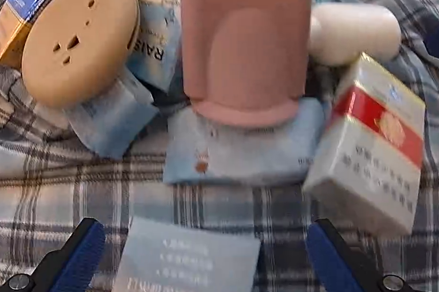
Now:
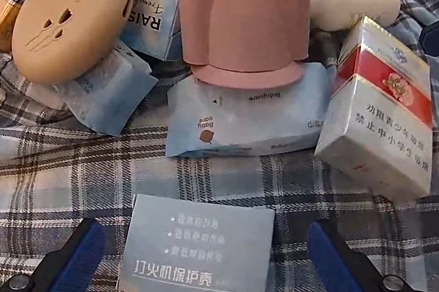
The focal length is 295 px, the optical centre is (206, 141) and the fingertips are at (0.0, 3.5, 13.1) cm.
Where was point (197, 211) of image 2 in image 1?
[188, 236]
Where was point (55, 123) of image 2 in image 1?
[60, 142]
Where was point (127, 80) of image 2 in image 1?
[129, 110]
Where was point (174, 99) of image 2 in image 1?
[174, 127]
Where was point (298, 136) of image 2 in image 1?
[287, 172]
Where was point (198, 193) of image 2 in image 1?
[191, 219]
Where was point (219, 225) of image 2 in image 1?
[208, 251]
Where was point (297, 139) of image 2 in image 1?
[286, 174]
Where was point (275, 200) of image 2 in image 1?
[263, 229]
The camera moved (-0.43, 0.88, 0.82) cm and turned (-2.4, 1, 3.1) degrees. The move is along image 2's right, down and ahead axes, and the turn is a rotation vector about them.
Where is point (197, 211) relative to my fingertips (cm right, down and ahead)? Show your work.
Match in image 1: (188, 236)
Lens distortion: too large to triangulate
Depth by eye ≈ 12.3 cm
Right of the camera = (x − centre x) × depth ÷ focal length = (197 − 206) × 12.3 ÷ 295 = -0.4 cm
Down from the camera = (y − centre y) × depth ÷ focal length = (211 − 141) × 12.3 ÷ 295 = 2.9 cm
Offset = (right, down, depth) − fingertips = (-0.4, 2.9, 12.3) − (0.0, 3.5, 13.1) = (-0.4, -0.6, -0.8) cm
Would closing now pinch that exact spot? yes
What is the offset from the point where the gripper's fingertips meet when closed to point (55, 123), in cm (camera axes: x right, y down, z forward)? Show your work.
Match in image 1: (60, 142)
Lens distortion: too large to triangulate
Depth by eye ≈ 15.0 cm
Right of the camera ≈ -8.5 cm
Down from the camera ≈ -1.0 cm
Offset = (right, down, depth) − fingertips = (-8.5, -1.0, 15.0) − (0.0, 3.5, 13.1) = (-8.5, -4.5, 1.9) cm
Would closing now pinch that exact spot? no
